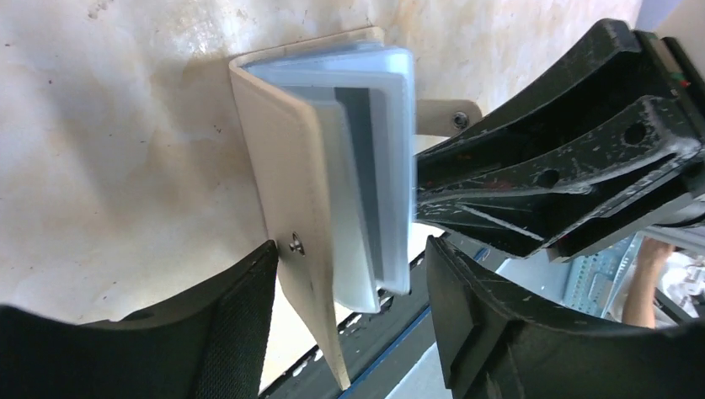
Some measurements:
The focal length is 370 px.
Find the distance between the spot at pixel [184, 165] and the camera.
13.8 cm

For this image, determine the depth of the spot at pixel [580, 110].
16.3 cm

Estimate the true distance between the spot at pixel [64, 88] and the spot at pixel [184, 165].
4.3 cm

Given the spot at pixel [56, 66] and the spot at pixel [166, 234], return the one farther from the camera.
The spot at pixel [166, 234]

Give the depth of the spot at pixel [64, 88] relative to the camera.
10.6 cm

